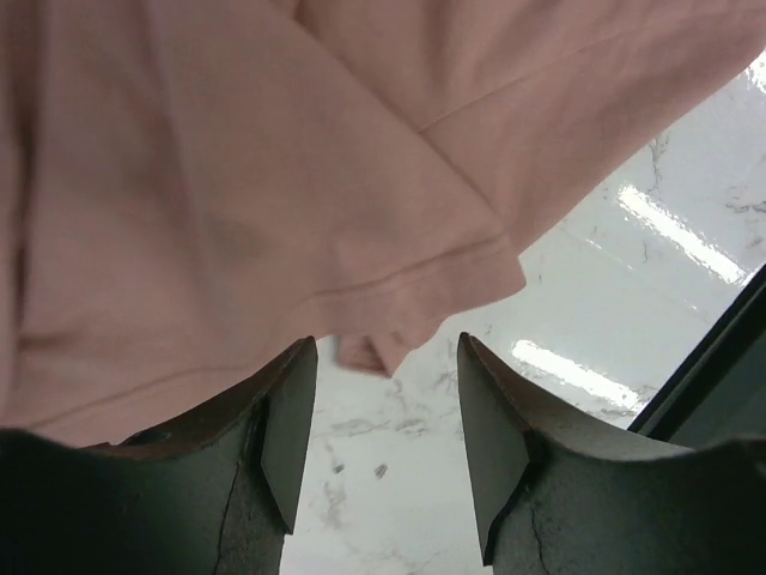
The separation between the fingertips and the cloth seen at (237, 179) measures 9.7 centimetres.
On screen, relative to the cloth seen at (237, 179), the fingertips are lower.
